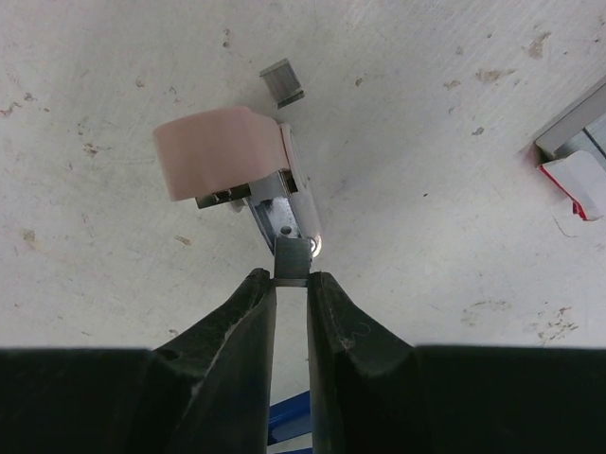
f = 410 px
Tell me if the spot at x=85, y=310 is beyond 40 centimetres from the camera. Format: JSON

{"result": false}

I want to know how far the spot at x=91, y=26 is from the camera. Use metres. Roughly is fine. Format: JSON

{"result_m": 0.13}

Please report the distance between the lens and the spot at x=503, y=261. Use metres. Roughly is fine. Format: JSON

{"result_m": 0.19}

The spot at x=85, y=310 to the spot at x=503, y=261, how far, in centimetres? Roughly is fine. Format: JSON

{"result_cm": 20}

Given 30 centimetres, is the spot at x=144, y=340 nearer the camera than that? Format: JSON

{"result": true}

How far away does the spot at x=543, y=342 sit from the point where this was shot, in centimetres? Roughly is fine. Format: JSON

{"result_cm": 23}

